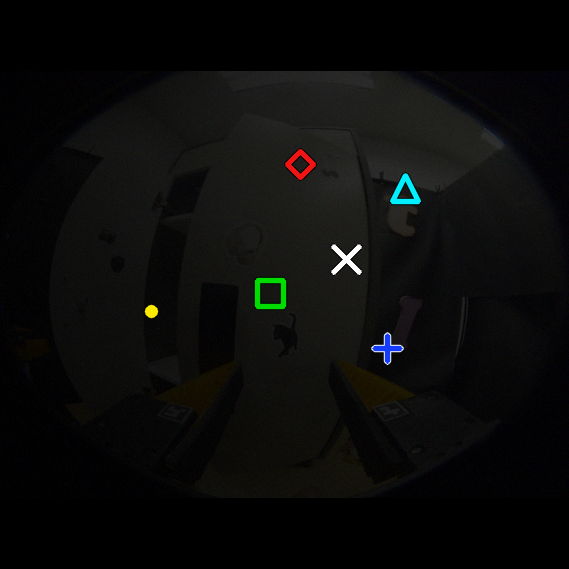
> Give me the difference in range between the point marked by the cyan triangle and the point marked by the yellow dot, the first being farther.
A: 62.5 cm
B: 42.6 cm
B: 42.6 cm
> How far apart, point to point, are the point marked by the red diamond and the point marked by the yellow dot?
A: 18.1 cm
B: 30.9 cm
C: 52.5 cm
C: 52.5 cm
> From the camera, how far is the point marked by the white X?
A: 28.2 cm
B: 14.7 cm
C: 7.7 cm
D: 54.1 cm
A: 28.2 cm
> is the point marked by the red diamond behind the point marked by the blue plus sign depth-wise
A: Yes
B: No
B: No
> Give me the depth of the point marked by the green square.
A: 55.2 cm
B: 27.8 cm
B: 27.8 cm
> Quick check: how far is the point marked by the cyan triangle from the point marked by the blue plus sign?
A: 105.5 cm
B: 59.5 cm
A: 105.5 cm
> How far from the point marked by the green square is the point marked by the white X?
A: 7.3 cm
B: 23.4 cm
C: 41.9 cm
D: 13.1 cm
D: 13.1 cm
